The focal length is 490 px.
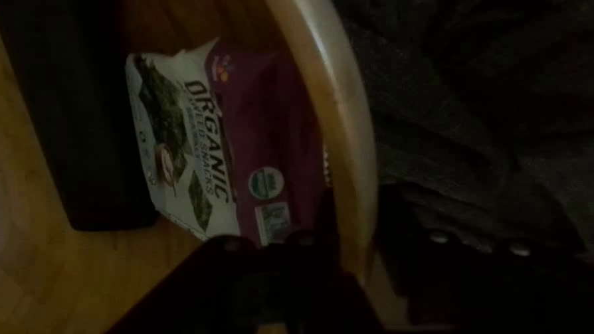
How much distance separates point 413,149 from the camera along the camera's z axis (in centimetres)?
50.2

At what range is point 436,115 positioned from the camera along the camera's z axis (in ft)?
1.61

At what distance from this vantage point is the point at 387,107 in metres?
0.48

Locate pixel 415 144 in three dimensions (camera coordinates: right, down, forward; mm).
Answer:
(120, -23, 501)

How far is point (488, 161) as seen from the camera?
0.52 metres

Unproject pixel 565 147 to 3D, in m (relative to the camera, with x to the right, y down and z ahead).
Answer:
(0.259, -0.019, 0.487)

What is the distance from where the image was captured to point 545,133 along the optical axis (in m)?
0.49

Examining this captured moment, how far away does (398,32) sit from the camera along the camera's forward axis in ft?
1.51

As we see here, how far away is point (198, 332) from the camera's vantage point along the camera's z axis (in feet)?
0.31

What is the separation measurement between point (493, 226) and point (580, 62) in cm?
18.7

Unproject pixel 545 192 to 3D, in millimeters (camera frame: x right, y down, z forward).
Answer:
(271, 27, 549)

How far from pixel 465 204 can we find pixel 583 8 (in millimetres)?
214

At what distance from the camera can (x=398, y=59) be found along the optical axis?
0.46 metres

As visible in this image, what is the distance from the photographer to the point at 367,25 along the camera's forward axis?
1.485ft
